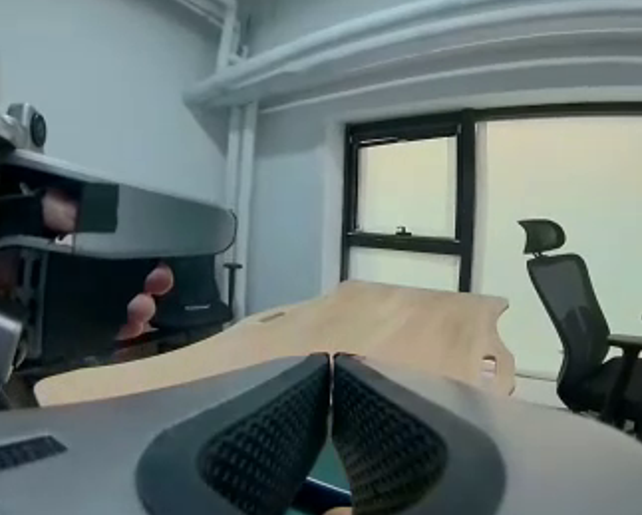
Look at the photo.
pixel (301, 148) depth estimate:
2082 mm.
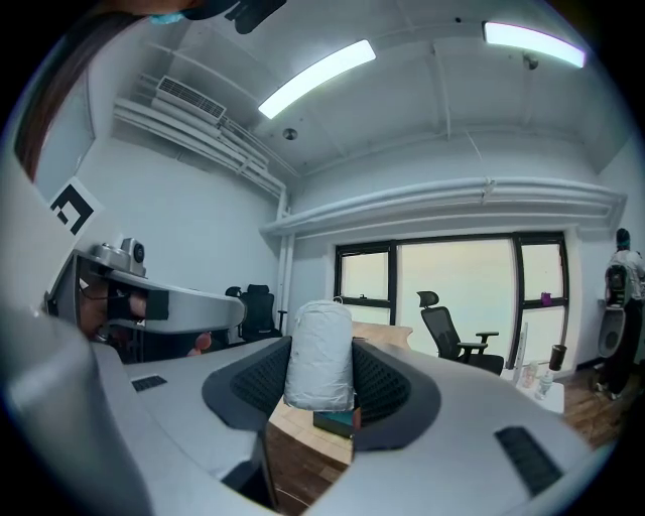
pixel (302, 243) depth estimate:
2568 mm.
